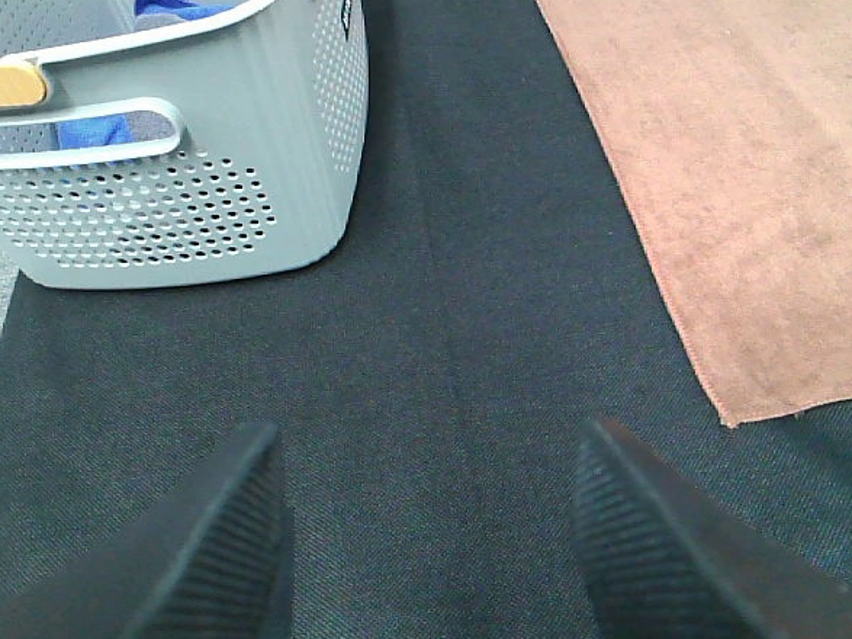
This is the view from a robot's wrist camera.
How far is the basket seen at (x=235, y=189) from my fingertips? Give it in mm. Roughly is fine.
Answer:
314 mm
